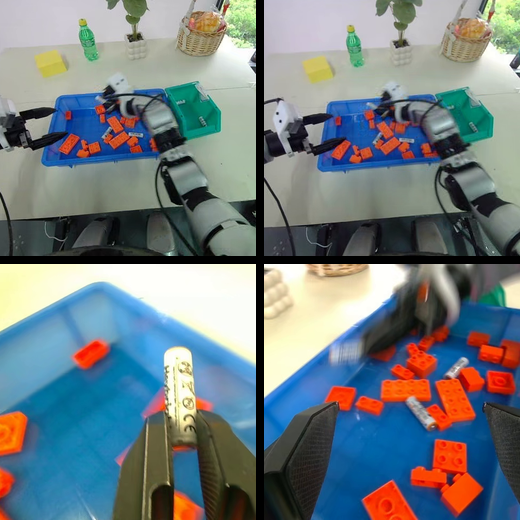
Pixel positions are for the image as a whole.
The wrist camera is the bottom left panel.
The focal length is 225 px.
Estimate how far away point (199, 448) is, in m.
0.084
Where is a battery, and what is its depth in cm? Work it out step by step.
Pixel: (179, 397)
Edge pixels: (164, 397), (195, 396)
Span in pixels = sqrt((195 - 164)^2 + (397 - 396)^2) = 31 px
Physical span: about 1.4 cm
Distance from the camera = focal length * physical span / span in pixels = 225 * 1.4 / 31 = 10.2 cm
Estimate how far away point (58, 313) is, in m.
0.197
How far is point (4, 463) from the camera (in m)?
0.176
